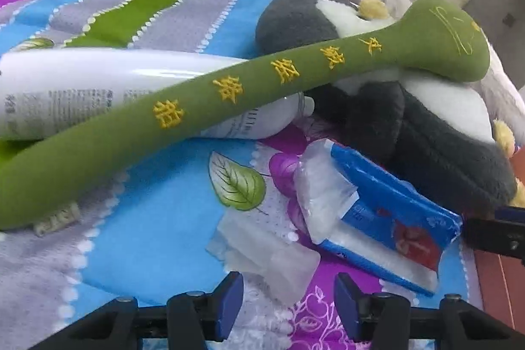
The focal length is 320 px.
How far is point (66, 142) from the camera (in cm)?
13.2
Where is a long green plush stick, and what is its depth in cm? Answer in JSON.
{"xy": [435, 37], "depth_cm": 22.7}
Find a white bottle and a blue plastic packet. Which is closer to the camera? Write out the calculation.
White bottle: pixel (46, 92), depth ≈ 13.3 cm
Blue plastic packet: pixel (369, 217), depth ≈ 21.5 cm
Comparison: 13.3 < 21.5
Closer: white bottle
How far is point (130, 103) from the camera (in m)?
0.149
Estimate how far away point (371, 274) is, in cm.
22.6
